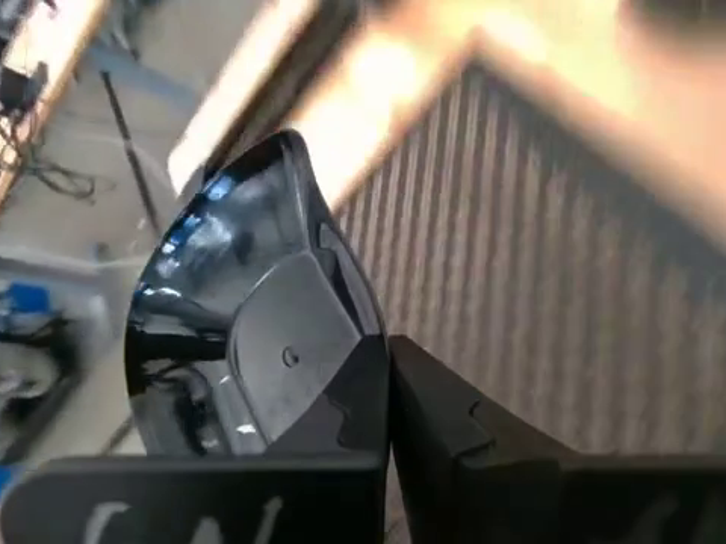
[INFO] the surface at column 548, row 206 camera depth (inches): 14.3
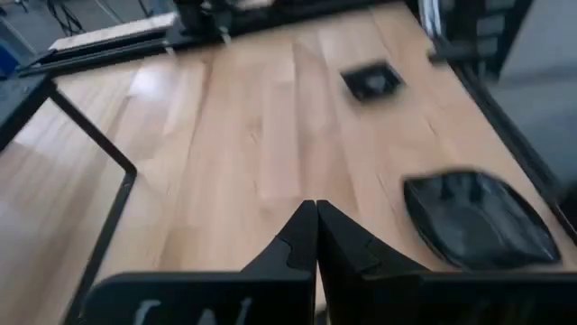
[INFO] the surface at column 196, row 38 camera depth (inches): 20.2
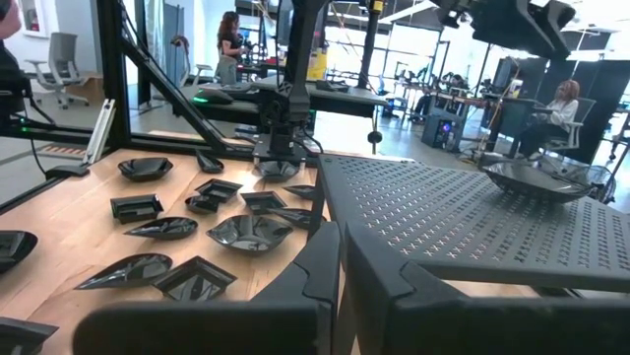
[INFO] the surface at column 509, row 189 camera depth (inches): 13.5
